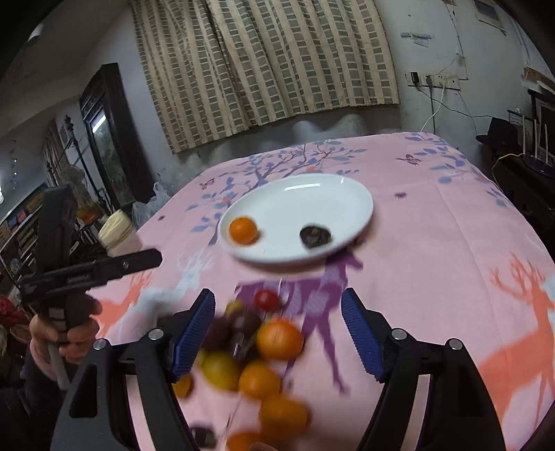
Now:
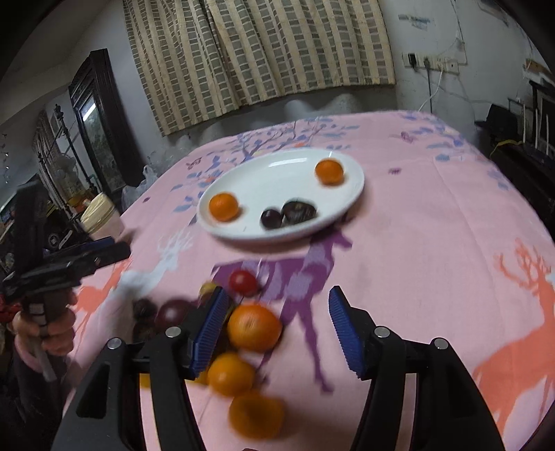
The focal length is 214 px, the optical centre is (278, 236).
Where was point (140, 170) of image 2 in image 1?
[150, 187]
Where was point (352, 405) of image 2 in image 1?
[366, 403]
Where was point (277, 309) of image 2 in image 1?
[299, 324]
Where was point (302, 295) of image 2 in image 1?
[321, 310]
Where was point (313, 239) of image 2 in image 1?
[328, 261]
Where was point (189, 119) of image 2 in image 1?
[199, 137]
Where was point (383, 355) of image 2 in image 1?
on the gripper
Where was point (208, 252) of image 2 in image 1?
[230, 272]
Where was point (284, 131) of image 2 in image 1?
[294, 154]
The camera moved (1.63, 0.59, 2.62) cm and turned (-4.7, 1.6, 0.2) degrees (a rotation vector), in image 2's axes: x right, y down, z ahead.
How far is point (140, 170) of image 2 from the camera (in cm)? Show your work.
Match in image 1: (150, 187)
Lens distortion: too large to triangulate
Depth by eye ≈ 138.7 cm
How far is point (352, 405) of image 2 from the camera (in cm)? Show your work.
Match in image 1: (366, 403)
Lens distortion: too large to triangulate
Depth by eye ≈ 10.8 cm
